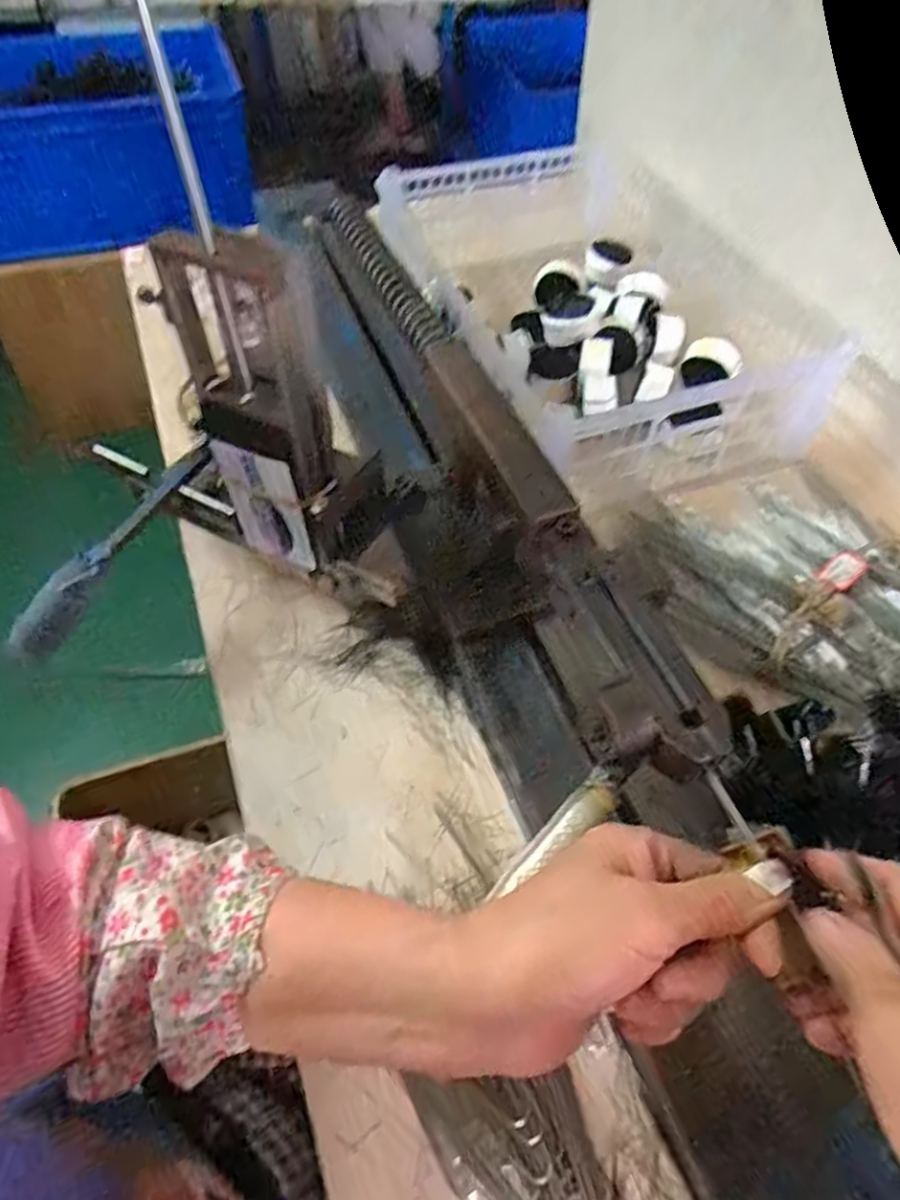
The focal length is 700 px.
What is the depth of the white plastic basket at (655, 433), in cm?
65.4
